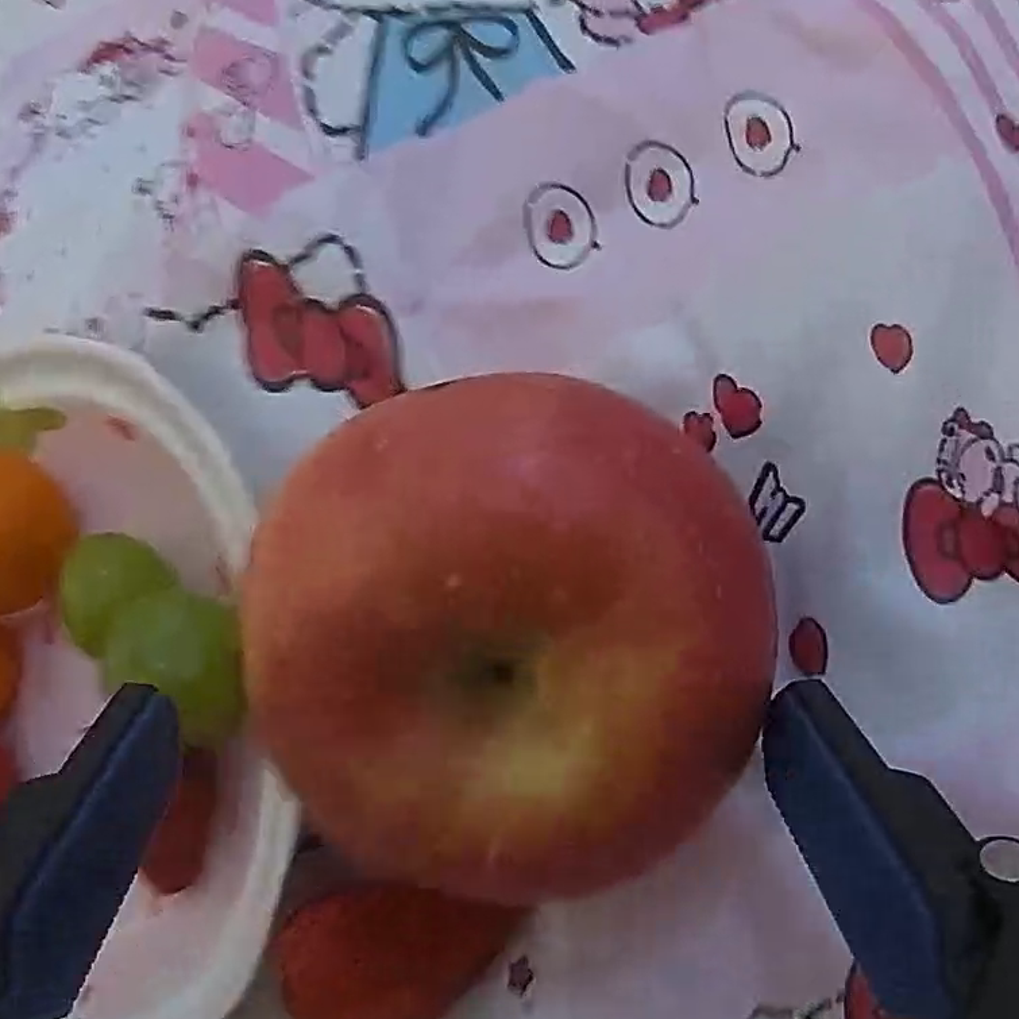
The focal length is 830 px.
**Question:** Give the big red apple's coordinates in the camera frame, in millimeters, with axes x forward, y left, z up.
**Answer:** (100, -4, -19)

